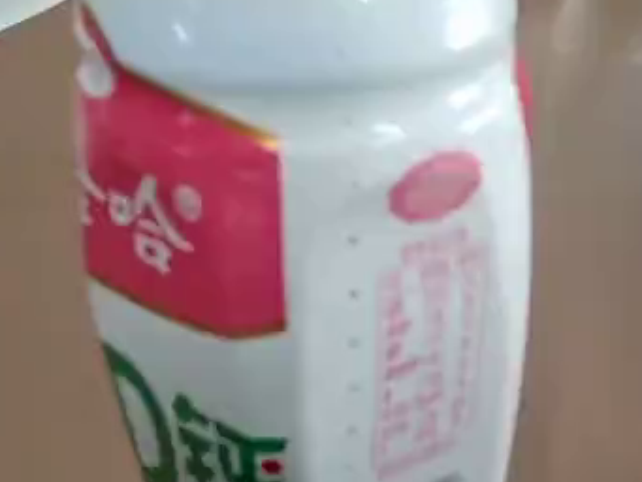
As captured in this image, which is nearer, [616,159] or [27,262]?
[27,262]

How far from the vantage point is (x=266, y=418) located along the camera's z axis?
3.11 inches

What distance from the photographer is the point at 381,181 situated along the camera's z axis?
6.9cm

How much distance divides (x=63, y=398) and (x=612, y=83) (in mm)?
388

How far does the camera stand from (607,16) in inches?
23.22

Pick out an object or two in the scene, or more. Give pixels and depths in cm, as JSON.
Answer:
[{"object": "bottle", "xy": [307, 281], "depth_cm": 7.1}]

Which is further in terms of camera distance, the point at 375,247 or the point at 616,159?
the point at 616,159

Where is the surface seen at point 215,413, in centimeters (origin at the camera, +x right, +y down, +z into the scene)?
(-1.2, 1.9, 8.1)

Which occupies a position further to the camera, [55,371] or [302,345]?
[55,371]

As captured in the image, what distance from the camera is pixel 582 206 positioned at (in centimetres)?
35.0

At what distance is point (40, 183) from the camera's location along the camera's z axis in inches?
15.01

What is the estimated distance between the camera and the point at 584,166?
0.38m

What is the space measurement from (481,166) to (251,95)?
0.91 inches

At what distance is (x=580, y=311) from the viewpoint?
284 mm

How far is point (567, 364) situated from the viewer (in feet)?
0.85

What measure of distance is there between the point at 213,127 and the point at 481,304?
0.03 meters

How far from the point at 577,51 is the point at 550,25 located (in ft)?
0.18

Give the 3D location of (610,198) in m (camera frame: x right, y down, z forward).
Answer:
(0.144, -0.021, 0.354)
